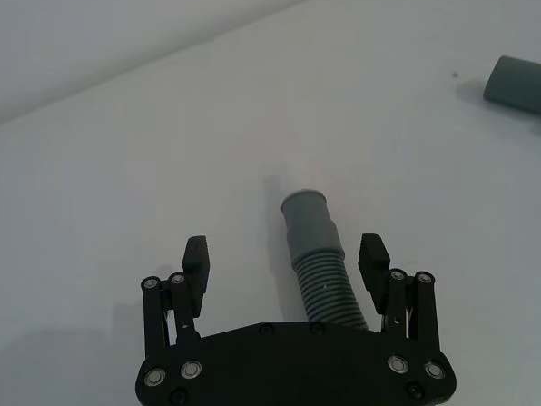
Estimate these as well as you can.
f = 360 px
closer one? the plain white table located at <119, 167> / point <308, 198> That's point <308, 198>.
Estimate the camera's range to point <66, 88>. Somewhere near 36.4 cm.
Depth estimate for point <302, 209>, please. Its depth is about 19.1 cm.
